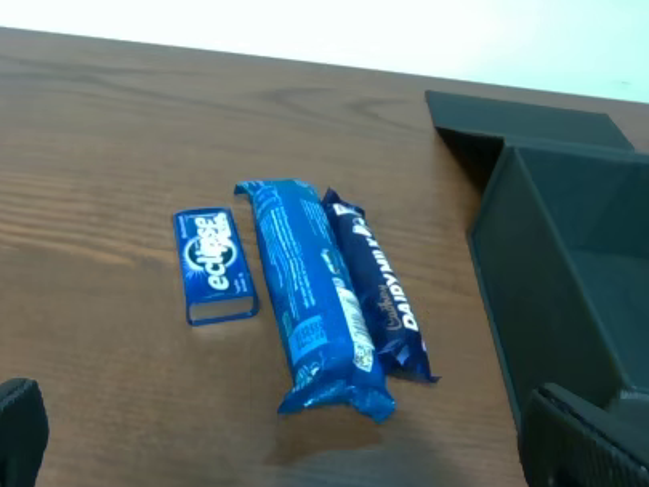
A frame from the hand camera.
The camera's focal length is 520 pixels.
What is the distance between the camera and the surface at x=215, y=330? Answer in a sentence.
The surface at x=215, y=330 has a depth from the camera of 293 mm.

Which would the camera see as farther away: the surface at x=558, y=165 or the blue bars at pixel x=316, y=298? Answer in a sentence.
In terms of distance to the camera, between the surface at x=558, y=165 and the blue bars at pixel x=316, y=298 the larger belongs to the surface at x=558, y=165.

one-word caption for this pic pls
Snacks

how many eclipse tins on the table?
just one

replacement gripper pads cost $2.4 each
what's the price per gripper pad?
$2.4 each

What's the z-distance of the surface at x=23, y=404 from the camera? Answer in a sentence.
The distance between the lens and the surface at x=23, y=404 is 86 mm.

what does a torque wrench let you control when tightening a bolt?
the tightening torque

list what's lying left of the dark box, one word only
Sweets

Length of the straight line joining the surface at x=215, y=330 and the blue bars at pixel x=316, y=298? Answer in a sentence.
Measured point to point, the surface at x=215, y=330 and the blue bars at pixel x=316, y=298 are 67 mm apart.

